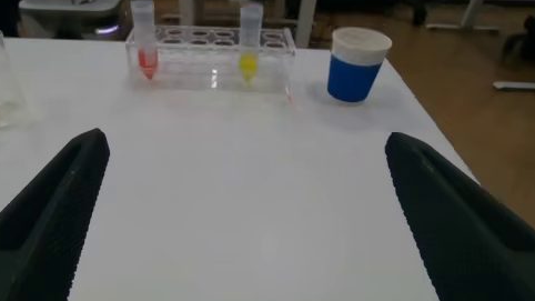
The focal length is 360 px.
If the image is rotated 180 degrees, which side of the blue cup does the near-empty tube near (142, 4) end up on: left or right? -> right
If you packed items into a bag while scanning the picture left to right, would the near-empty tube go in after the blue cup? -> no
